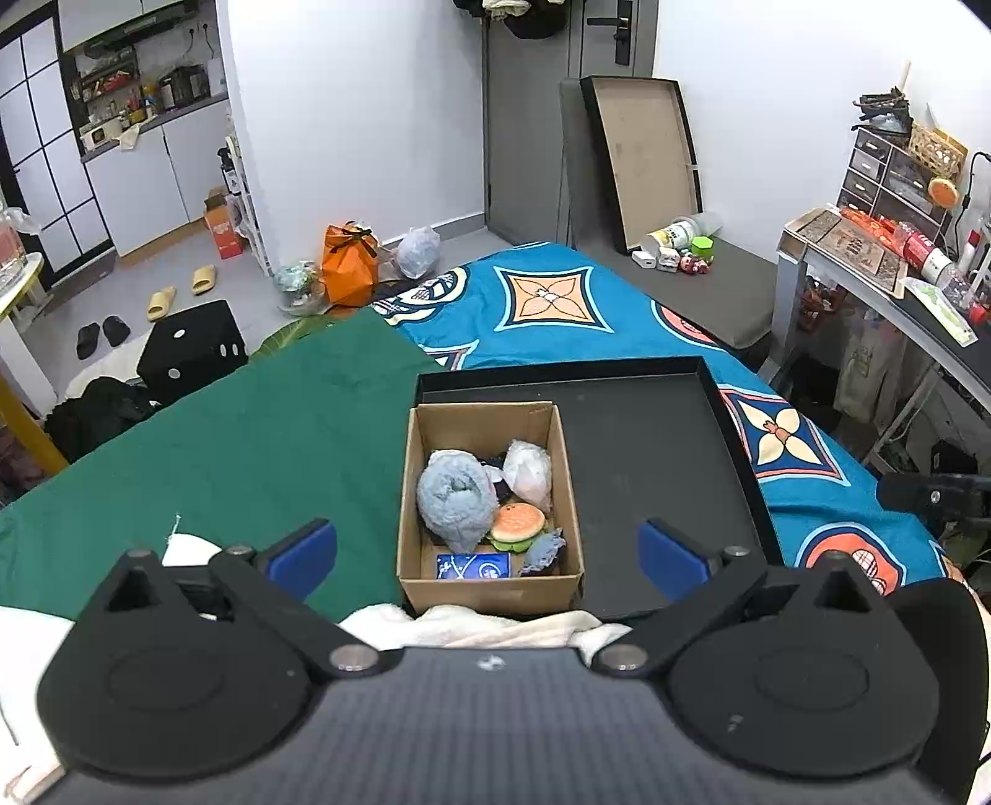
Checking the small grey plush @ [456, 496] against the cardboard box @ [218, 219], the farther from the camera turns out to be the cardboard box.
The span of the small grey plush @ [456, 496] from edge to edge is 8.5 centimetres.
From the lens, the green cloth is about 58.9 centimetres away.
A string stretched from the cardboard box @ [218, 219] to the small grey plush @ [456, 496] would measure 201.4 centimetres.
